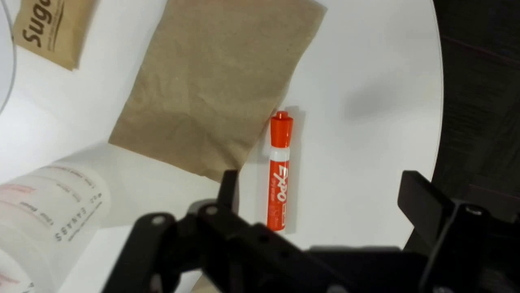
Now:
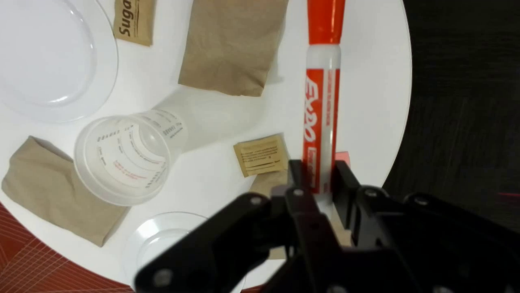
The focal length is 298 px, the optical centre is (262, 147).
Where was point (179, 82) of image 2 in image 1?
[111, 140]
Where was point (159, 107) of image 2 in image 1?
[73, 160]
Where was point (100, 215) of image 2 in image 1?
out of view
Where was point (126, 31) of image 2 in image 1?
[36, 38]
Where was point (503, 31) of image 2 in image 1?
[468, 102]
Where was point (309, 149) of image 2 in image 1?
moved
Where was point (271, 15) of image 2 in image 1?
[271, 73]
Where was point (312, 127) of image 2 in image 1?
moved
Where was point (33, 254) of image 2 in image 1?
out of view
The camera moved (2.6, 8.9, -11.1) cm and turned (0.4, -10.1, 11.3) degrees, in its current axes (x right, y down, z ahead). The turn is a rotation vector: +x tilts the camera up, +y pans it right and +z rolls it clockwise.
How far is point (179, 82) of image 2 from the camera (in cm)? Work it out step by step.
Same point in image 1: (111, 140)
Lens distortion: small
With the camera's turn undone = (111, 140) rotated by (-0.4, 10.1, -11.3) degrees = (173, 165)
Shift in y = 165 − 82 = 83 px
Pixels from centre = 165 − 147 = 18 px
Depth = (focal length × move down − pixels from centre × move ahead) ÷ shift = (298 × 8.9 − 18 × (-11.1)) ÷ 83 = (2652.2 − (-199.8)) ÷ 83 = 2852 ÷ 83 = 34.4 cm
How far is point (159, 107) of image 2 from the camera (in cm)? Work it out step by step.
Same point in image 1: (73, 160)
Lens distortion: small
With the camera's turn undone = (73, 160) rotated by (-0.4, 10.1, -11.3) degrees = (145, 190)
Shift in y = 190 − 107 = 83 px
Pixels from centre = 190 − 147 = 43 px
Depth = (focal length × move down − pixels from centre × move ahead) ÷ shift = (298 × 8.9 − 43 × (-11.1)) ÷ 83 = (2652.2 − (-477.3)) ÷ 83 = 3129.5 ÷ 83 = 37.7 cm
